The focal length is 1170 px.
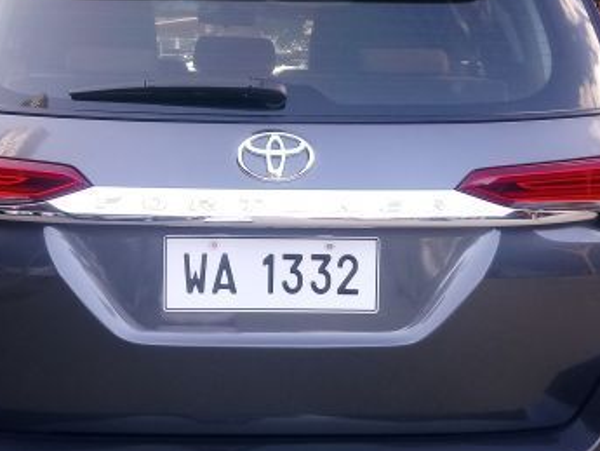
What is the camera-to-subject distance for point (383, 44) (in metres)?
2.38

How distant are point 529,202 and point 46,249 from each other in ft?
3.01

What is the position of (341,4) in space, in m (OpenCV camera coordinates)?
(0.09, -0.46, 2.43)

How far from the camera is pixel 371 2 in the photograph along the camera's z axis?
2.44 meters

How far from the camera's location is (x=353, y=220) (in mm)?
2182

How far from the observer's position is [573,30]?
2478 mm

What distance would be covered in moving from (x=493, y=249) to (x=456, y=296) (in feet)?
0.37

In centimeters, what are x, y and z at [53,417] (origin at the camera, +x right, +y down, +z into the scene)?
(-46, 36, 218)

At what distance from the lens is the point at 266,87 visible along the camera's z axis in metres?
2.27

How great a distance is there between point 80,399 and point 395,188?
2.32 ft

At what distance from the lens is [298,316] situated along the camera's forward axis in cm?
220

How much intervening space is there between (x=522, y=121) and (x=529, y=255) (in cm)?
27

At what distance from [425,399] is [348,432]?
0.52 ft

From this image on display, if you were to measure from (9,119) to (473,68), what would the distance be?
94cm

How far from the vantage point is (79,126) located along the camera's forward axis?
86.5 inches

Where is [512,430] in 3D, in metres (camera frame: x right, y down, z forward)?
(0.41, 0.39, 2.28)

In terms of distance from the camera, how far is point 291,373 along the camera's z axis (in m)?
2.19

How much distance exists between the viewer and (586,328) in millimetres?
2304
